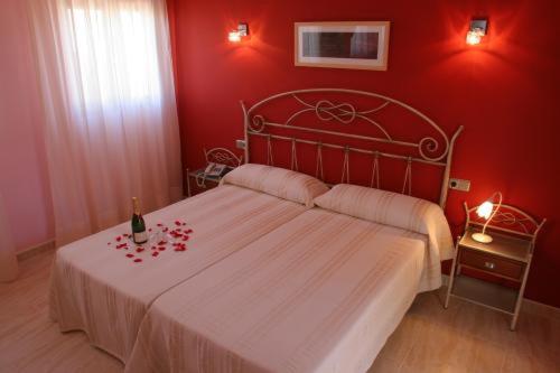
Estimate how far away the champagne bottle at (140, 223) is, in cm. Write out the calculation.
Opposite edges: (133, 197), (141, 244)
Actual size ≈ 31.3 cm
Apparent size = √((141 − 133)² + (244 − 197)²) = 48 px
Focal length ≈ 420 px
Depth = focal length × actual size / apparent size = 420 × 31.3 / 48 = 273.9 cm
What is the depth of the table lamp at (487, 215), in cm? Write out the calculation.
Opposite edges: (498, 192), (485, 243)
Actual size ≈ 37.0 cm
Apparent size = √((498 − 485)² + (243 − 192)²) = 53 px
Depth = focal length × actual size / apparent size = 420 × 37.0 / 53 = 293.2 cm
